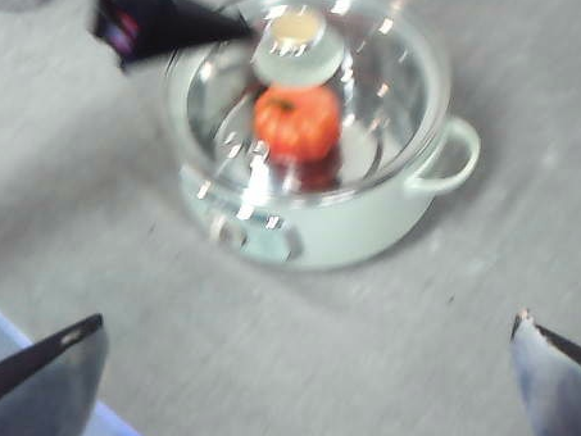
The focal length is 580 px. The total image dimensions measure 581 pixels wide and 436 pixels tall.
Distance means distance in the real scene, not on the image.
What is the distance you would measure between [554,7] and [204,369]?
1.864 ft

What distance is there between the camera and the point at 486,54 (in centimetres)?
65.2

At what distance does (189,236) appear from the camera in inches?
22.91

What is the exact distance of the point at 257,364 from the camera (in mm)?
510

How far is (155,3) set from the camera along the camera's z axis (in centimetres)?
38.6

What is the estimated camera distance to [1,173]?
647 millimetres

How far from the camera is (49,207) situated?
2.029 ft

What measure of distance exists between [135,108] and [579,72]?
0.497 m

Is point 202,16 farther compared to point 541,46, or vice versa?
point 541,46

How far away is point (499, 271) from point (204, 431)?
11.65 inches

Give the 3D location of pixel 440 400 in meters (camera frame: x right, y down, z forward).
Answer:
(0.124, 0.152, 0.476)

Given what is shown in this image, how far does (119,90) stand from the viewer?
69.2cm

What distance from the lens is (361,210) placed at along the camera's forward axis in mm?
444

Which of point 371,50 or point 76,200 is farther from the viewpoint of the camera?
point 76,200

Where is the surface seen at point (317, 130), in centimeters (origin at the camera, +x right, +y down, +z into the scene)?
(2.3, -7.6, 50.0)

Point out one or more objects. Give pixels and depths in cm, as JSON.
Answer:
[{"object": "whole pot", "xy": [319, 118], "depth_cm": 50.1}]

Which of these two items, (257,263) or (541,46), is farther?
(541,46)

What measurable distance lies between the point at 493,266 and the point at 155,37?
0.350 meters
